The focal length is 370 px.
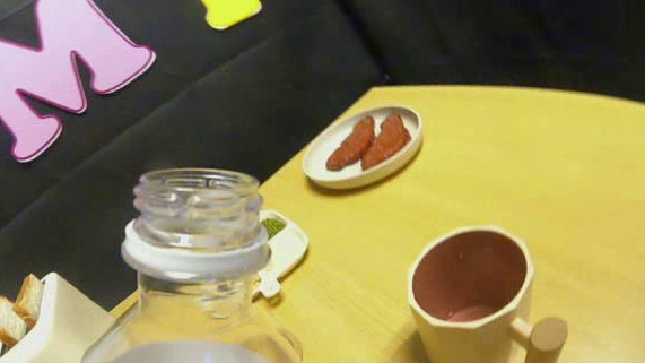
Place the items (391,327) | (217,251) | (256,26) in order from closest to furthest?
(217,251)
(391,327)
(256,26)

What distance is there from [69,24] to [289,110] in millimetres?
519

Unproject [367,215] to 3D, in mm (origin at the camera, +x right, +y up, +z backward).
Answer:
(61, -49, -484)

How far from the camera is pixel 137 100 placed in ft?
2.040

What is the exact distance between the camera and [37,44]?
0.499 metres

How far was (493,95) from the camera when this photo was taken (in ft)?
1.979

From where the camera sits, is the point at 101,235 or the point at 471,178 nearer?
the point at 471,178

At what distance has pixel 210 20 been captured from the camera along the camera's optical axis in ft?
2.345

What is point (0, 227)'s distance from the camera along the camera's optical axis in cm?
46.2

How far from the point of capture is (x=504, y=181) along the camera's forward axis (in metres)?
0.418

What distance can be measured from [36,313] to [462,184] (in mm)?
532

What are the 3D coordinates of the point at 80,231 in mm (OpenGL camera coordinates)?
(-430, -98, -557)

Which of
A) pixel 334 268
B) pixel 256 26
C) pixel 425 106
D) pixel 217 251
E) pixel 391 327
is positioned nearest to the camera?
pixel 217 251

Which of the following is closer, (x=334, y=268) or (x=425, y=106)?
(x=334, y=268)

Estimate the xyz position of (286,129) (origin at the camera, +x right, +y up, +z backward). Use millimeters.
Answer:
(-77, 134, -831)

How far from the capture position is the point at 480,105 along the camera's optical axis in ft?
1.950

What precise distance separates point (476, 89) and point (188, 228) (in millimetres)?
700

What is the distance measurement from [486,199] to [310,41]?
0.662 m

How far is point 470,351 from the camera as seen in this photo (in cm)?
20.1

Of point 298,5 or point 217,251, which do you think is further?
point 298,5

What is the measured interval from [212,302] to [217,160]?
2.226 feet

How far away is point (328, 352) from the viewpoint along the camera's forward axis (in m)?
0.310

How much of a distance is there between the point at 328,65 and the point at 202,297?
3.012ft
